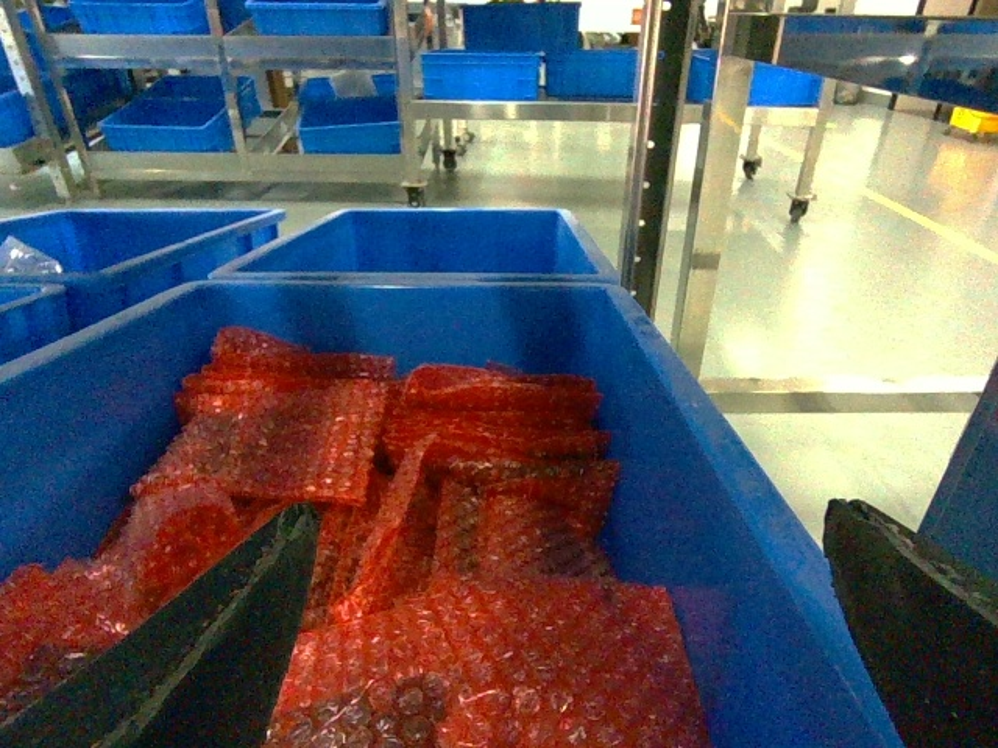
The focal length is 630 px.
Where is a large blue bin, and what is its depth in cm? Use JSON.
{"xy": [359, 245], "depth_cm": 95.3}
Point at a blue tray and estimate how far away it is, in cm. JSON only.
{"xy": [33, 310], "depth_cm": 46.3}
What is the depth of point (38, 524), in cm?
31.5
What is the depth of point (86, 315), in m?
0.52
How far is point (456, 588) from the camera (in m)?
0.26
